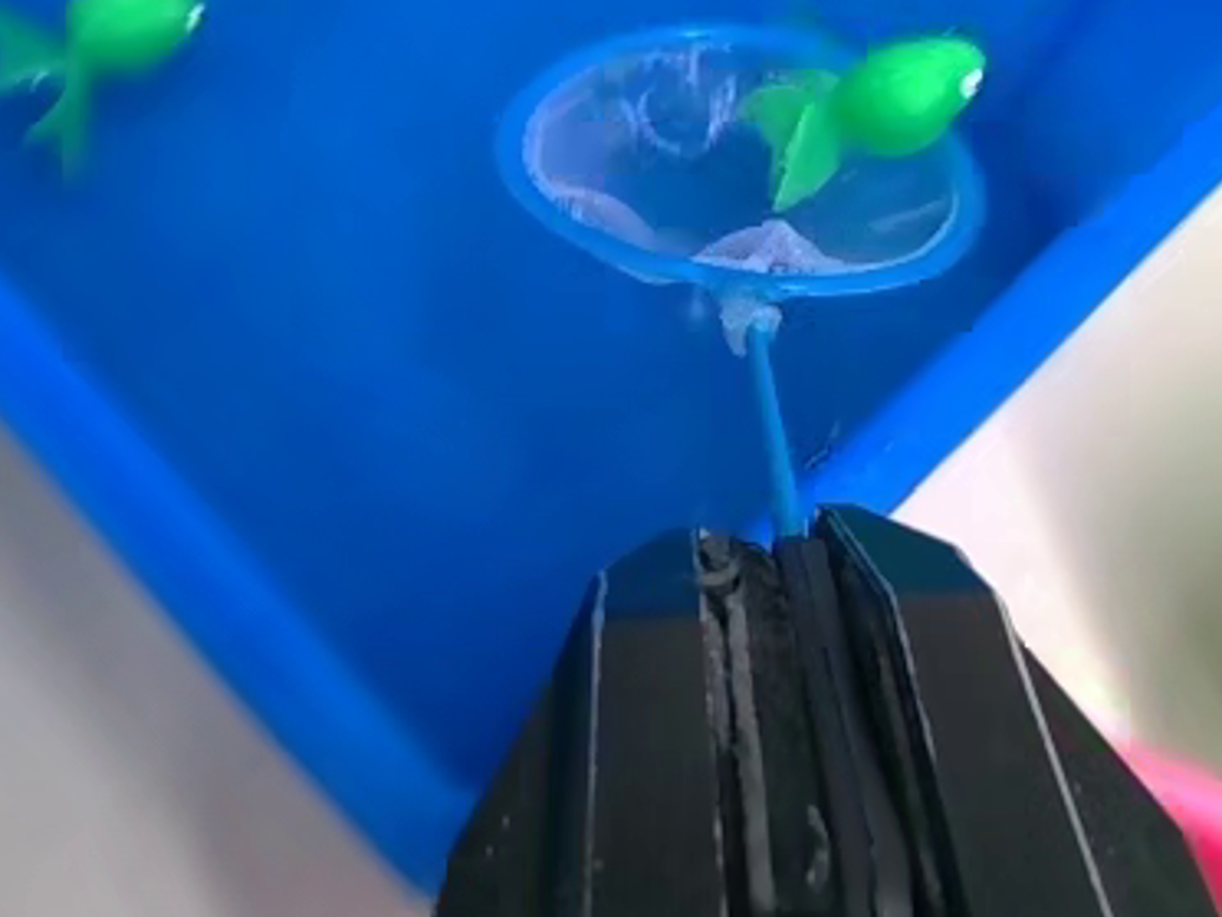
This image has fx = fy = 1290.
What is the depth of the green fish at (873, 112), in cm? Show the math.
Physical size ≈ 3.4 cm
Opposite edges: (772, 148), (983, 73)
Size in pixels = sqrt((983 - 772)^2 + (148 - 73)^2) = 224 px
Depth = focal length * physical size / size in pixels = 1290 * 3.4 / 224 = 19.6 cm
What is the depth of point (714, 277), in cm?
18.2
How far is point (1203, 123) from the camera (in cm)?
17.4
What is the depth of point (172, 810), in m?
0.182
